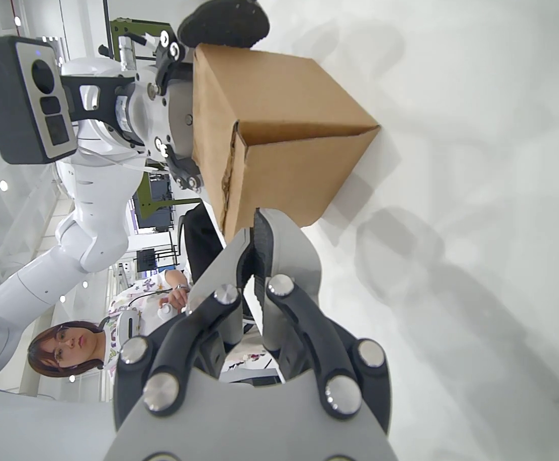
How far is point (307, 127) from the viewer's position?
11.3 cm

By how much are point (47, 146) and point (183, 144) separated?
0.084 metres

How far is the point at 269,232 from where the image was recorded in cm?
10.3

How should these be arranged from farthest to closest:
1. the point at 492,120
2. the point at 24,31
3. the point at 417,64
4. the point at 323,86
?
the point at 24,31 → the point at 323,86 → the point at 417,64 → the point at 492,120

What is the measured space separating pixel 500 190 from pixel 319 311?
0.082 m

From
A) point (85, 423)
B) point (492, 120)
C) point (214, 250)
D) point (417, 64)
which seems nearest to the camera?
point (492, 120)

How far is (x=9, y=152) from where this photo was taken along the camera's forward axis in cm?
11.4

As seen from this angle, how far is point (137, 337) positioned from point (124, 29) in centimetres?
84.0

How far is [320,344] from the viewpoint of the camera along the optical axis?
0.070 m

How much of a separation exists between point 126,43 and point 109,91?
51mm

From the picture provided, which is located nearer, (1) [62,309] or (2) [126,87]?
(2) [126,87]

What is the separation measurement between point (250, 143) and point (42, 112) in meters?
0.118

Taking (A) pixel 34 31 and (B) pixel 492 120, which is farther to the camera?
(A) pixel 34 31

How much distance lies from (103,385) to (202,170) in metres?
5.407

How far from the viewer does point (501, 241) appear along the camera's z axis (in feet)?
0.300

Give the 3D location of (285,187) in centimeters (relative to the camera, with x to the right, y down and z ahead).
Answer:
(0.3, -2.5, 13.6)

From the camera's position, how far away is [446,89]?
0.322 ft

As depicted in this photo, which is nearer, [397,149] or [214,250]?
[397,149]

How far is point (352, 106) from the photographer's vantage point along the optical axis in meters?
0.134

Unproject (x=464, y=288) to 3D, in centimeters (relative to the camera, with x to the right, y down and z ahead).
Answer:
(8.2, 2.6, 10.6)

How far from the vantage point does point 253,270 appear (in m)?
0.115

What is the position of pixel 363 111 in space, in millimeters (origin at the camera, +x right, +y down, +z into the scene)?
(48, -68, 135)

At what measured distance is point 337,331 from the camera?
77 millimetres
